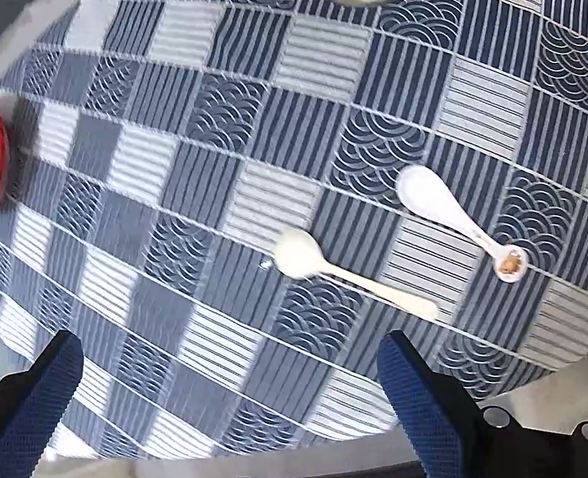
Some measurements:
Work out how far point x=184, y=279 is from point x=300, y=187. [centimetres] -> 14.8 cm
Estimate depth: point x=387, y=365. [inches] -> 4.4 in
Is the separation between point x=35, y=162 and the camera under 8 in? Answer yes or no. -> no
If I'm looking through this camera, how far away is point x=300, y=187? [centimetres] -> 34.2 cm
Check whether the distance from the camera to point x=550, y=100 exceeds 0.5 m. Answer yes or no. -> no
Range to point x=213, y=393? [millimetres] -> 383 mm
